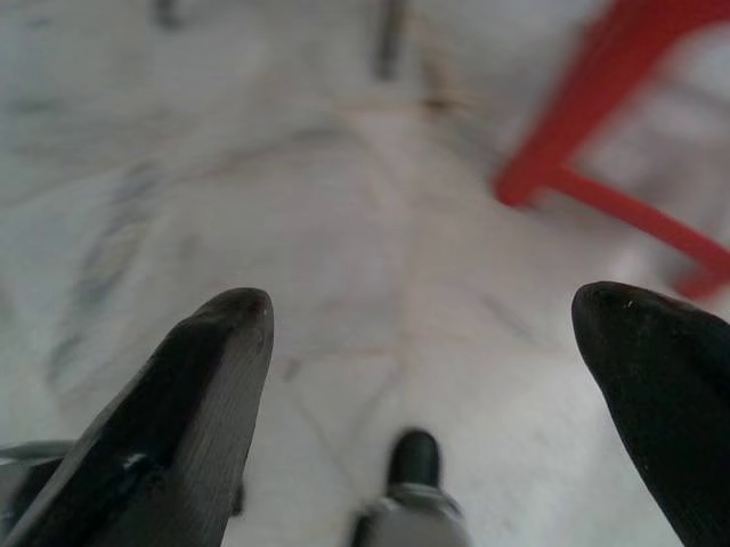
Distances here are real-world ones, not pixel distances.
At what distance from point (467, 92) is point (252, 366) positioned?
2.606ft

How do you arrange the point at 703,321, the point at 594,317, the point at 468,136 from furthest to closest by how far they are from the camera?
the point at 468,136 > the point at 594,317 > the point at 703,321

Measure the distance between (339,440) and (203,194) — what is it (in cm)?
47.0

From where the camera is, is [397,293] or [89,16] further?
[89,16]

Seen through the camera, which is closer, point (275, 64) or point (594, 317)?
point (594, 317)

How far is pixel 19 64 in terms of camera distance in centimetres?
89.0

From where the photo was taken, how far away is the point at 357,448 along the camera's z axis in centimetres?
64.4

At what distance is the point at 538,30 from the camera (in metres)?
0.793

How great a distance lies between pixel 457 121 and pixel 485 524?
2.024 ft

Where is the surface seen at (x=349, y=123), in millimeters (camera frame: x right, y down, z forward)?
(-19, -245, 792)

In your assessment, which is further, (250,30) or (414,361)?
(250,30)

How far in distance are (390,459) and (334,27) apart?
0.715 meters

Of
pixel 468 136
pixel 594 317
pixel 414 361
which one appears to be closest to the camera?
pixel 594 317

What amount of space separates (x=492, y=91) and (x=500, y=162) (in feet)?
0.415

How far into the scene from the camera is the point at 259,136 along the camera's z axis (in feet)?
2.641

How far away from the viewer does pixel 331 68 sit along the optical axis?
0.806m

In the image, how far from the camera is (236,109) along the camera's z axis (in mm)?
815

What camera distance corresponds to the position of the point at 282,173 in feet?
2.600

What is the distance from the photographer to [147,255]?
0.797 metres

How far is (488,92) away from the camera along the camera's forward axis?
2.581 feet

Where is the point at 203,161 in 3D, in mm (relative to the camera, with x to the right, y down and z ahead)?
(-276, -184, 810)

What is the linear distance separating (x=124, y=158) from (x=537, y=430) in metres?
0.810

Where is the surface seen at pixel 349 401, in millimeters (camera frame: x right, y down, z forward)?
(-16, 195, 658)
